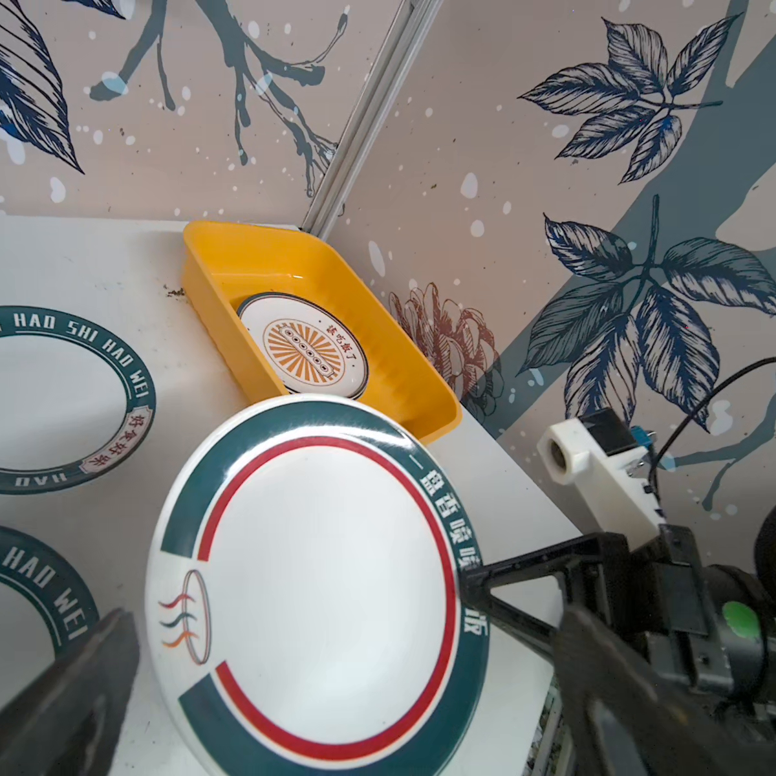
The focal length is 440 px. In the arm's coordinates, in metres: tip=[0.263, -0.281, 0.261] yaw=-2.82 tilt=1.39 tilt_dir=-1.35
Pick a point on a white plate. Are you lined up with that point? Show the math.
White plate: pixel (327, 669)
Where the gripper would land, going straight down: (197, 766)
Gap right in the picture ≈ 0.054 m
Gap up in the picture ≈ 0.040 m
Picture right, in the arm's axes = (cos(yaw), sin(yaw)) = (cos(-2.82), sin(-2.82)) = (-0.949, -0.316)
Picture up, in the arm's axes = (-sin(yaw), cos(yaw)) = (0.316, -0.949)
Move = gap right × picture right + gap up × picture up = 0.054 × (-0.949, -0.316) + 0.040 × (0.316, -0.949) = (-0.039, -0.055) m
Target = tip + move = (0.263, -0.281) + (-0.039, -0.055) = (0.224, -0.336) m
Length of the move = √((-0.039)² + (-0.055)²) = 0.067 m
Lined up (within 0.02 m)? 0.067 ≥ 0.02, so no
